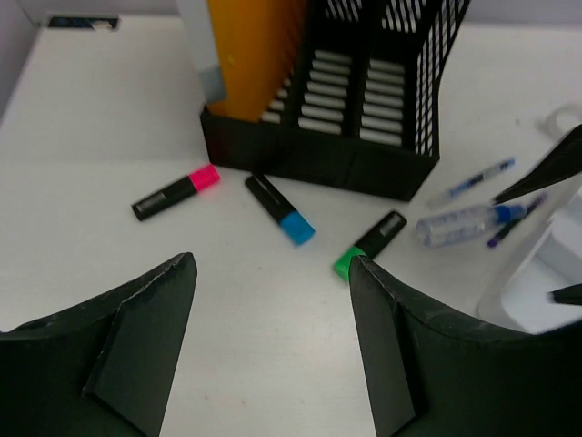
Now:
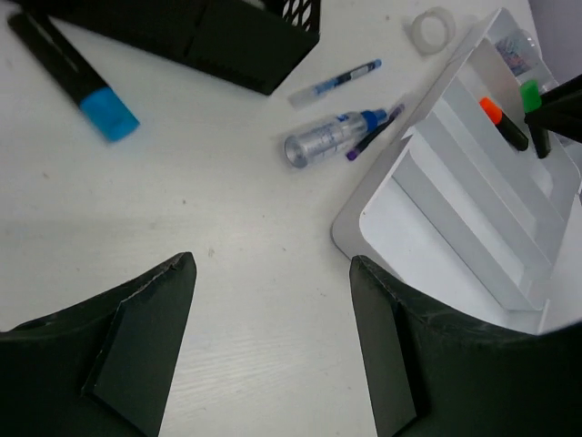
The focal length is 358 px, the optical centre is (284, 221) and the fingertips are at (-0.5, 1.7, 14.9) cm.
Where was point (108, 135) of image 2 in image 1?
[296, 241]
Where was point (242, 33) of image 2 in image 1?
[382, 164]
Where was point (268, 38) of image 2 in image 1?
[401, 164]
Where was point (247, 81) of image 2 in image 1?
[391, 194]
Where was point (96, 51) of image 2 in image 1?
[290, 190]
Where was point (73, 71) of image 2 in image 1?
[276, 204]
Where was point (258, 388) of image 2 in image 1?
out of view
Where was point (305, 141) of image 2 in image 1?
[432, 225]
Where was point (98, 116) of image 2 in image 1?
[290, 229]
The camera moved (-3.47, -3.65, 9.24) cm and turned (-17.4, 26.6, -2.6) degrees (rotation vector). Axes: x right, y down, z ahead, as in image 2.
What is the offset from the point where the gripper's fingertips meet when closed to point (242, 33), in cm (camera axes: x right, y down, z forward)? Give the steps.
In image 1: (382, 164)
Lens distortion: small
Without the rotation = (382, 164) rotated by (17.4, -26.6, 2.6) degrees = (218, 45)
Disparity in x = 218 - 242 = -24 px
Pixels from centre = 218 - 284 = -66 px
Depth = (focal length * move right - pixels from centre * move ahead) / disparity = (358 * (-3.47) - (-66) * 9.24) / (-24) = (-1242.26 - (-609.84)) / (-24) = -632.42 / (-24) = 26.4 cm
Right of the camera = (x - centre x) * depth / focal length = (242 - 284) * 26.4 / 358 = -3.1 cm
Down from the camera = (y - centre y) * depth / focal length = (33 - 221) * 26.4 / 358 = -13.9 cm
From the fingertips = (right, down, depth) - fingertips = (-3.1, -13.9, 26.4) - (-0.5, 1.7, 14.9) = (-2.6, -15.6, 11.5) cm
If I closed now, would that point be between the fingertips? no
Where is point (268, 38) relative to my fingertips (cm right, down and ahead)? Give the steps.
In image 1: (401, 164)
Lens distortion: small
Without the rotation = (401, 164) rotated by (17.4, -26.6, 2.6) degrees = (237, 48)
Disparity in x = 237 - 268 = -31 px
Pixels from centre = 237 - 284 = -47 px
Depth = (focal length * move right - pixels from centre * move ahead) / disparity = (358 * (-3.47) - (-47) * 9.24) / (-31) = (-1242.26 - (-434.28)) / (-31) = -807.98 / (-31) = 26.1 cm
Right of the camera = (x - centre x) * depth / focal length = (268 - 284) * 26.1 / 358 = -1.2 cm
Down from the camera = (y - centre y) * depth / focal length = (38 - 221) * 26.1 / 358 = -13.3 cm
From the fingertips = (right, down, depth) - fingertips = (-1.2, -13.3, 26.1) - (-0.5, 1.7, 14.9) = (-0.7, -15.0, 11.2) cm
If I closed now, would that point be between the fingertips? no
